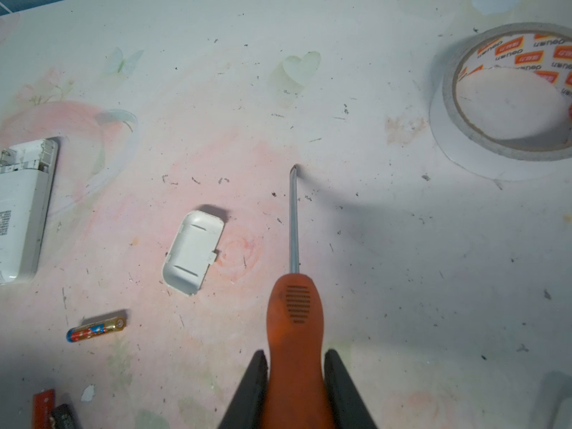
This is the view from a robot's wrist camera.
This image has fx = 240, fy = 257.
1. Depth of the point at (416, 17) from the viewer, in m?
0.205 m
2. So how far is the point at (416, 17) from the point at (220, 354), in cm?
29.1 cm
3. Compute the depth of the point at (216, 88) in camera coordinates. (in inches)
9.1 in
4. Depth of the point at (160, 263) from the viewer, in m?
0.193 m
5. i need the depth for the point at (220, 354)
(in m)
0.163 m
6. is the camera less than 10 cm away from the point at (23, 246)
No
